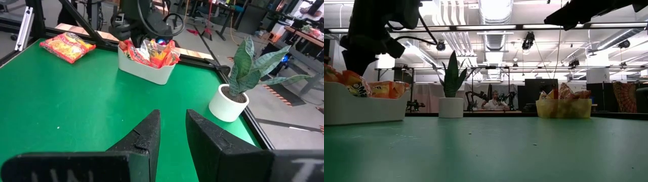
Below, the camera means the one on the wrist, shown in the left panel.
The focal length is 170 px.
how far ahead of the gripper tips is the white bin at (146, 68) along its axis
approximately 17.1in
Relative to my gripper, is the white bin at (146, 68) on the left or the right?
left
